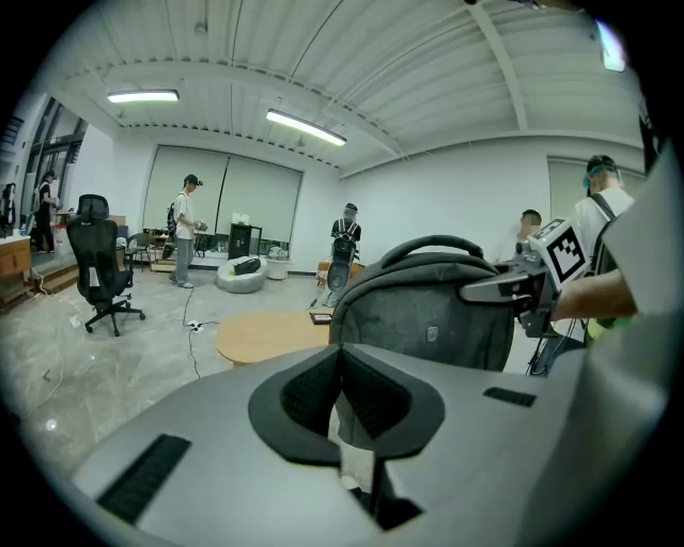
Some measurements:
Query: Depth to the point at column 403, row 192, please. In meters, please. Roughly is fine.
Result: Around 2.30 m.
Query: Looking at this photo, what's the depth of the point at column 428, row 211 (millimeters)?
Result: 1976 mm or so.
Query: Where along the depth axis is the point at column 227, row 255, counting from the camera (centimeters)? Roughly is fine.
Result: Somewhere near 278 cm.
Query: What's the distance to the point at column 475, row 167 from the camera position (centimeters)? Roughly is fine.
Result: Roughly 141 cm.
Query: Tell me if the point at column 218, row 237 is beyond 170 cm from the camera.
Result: Yep.
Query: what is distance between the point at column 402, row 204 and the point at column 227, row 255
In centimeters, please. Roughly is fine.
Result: Around 330 cm.
